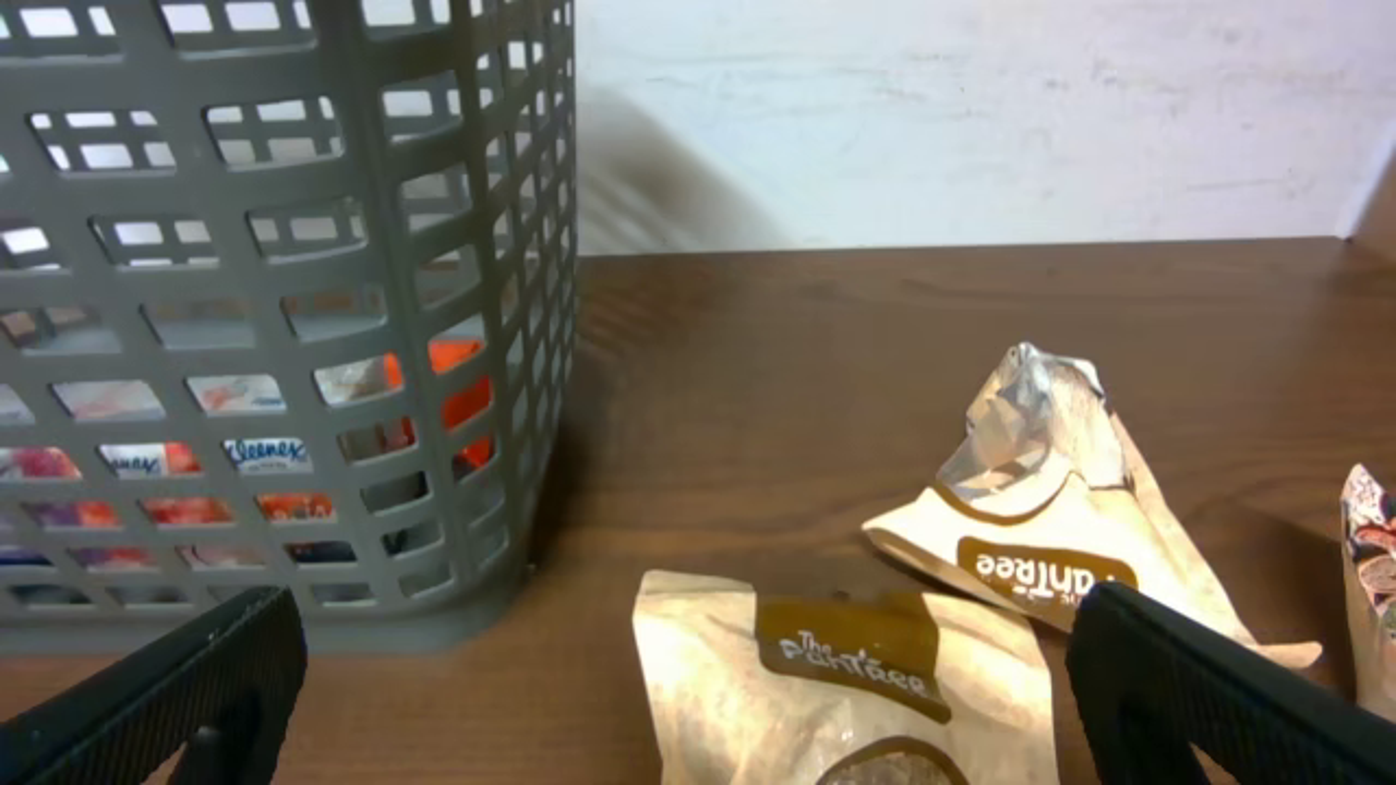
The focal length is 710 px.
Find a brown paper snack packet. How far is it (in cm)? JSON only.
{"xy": [812, 690], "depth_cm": 22.4}
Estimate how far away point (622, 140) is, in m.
0.557
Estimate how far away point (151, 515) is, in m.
0.225
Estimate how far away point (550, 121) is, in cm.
28.6
